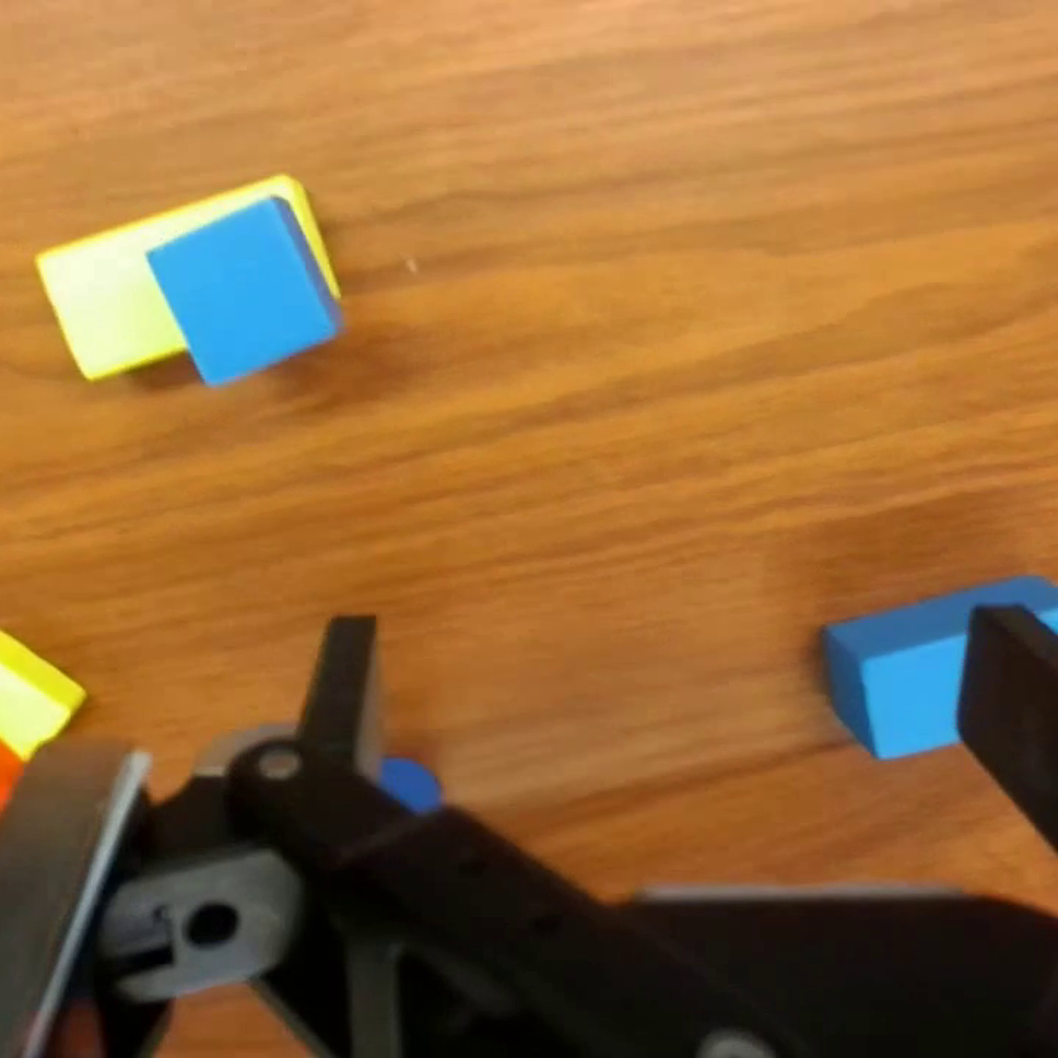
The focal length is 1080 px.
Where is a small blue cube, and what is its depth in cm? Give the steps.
Location: (235, 274)
Endpoints: (213, 220), (278, 360)
Apparent span = sqrt((278 - 213)^2 + (360 - 220)^2) = 154 px
True span ≈ 2.9 cm
Depth = focal length * true span / apparent span = 1080 * 2.9 / 154 = 20.3 cm
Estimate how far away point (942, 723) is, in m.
0.281
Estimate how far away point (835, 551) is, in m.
0.298
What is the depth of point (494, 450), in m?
0.287
